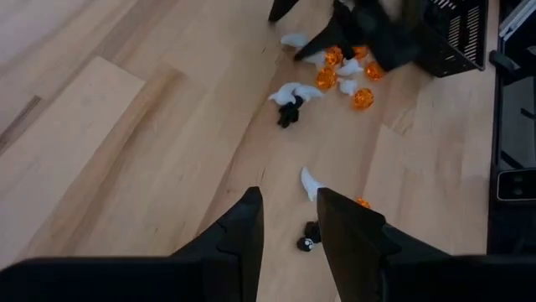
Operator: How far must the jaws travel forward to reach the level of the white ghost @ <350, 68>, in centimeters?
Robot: 22.8
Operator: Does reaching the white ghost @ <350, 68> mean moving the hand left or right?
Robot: right
